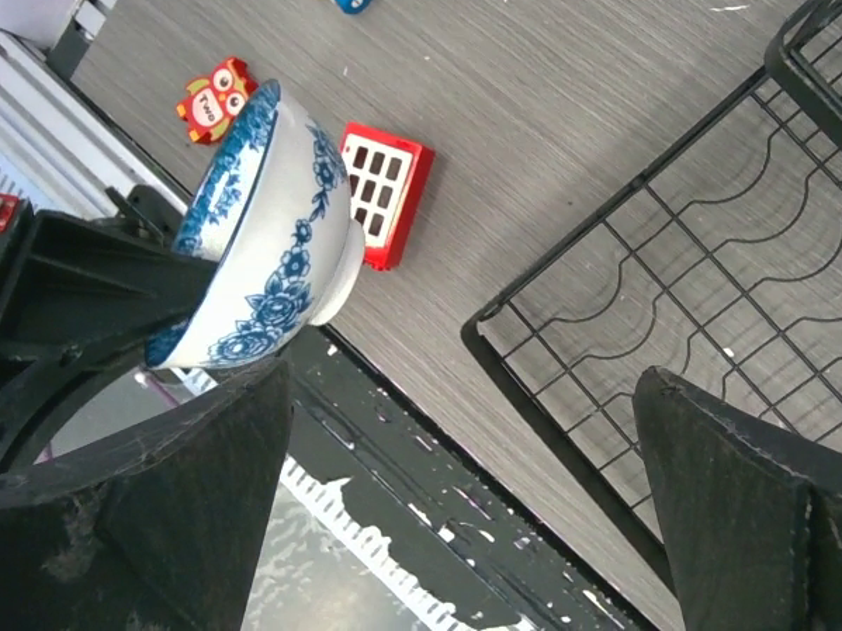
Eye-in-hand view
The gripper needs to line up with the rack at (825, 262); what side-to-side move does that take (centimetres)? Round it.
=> 24cm right.
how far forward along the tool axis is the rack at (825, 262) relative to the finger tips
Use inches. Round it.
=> 8in.
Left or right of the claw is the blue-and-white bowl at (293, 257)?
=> Left.
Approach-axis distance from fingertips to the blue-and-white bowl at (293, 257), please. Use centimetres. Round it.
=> 6cm.
